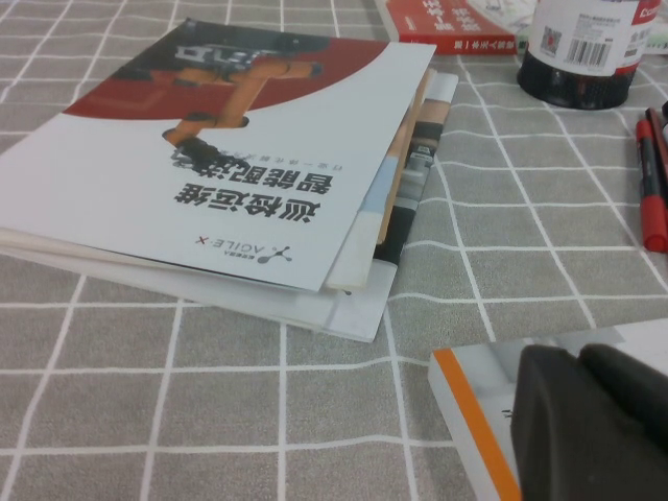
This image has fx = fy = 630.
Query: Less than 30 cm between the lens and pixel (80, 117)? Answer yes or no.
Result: No
